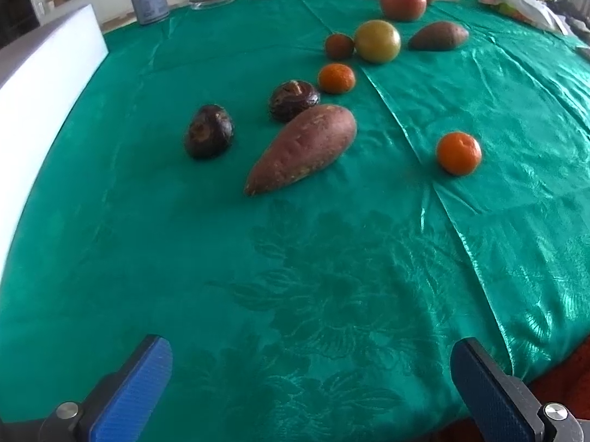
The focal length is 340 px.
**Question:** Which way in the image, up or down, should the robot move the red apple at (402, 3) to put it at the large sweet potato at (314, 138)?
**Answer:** Down

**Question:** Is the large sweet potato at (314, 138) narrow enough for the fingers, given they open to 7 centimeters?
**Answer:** Yes

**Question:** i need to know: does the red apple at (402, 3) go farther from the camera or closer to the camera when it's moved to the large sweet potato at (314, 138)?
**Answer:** Closer

